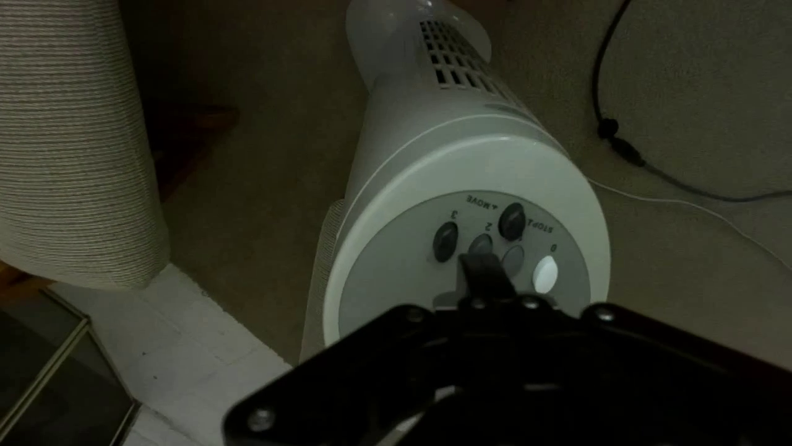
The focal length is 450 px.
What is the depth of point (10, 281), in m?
0.557
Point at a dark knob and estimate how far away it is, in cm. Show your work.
Location: (512, 217)
Opposite edges: (506, 239), (518, 203)
Size in pixels = sqrt((518 - 506)**2 + (239 - 203)**2) = 38 px
Actual size ~ 1.7 cm
Distance from the camera = focal length * actual size / size in pixels = 450 * 1.7 / 38 = 20.1 cm
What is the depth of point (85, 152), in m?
0.450
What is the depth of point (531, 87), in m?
0.916
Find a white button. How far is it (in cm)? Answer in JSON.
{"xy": [546, 273], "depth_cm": 21.9}
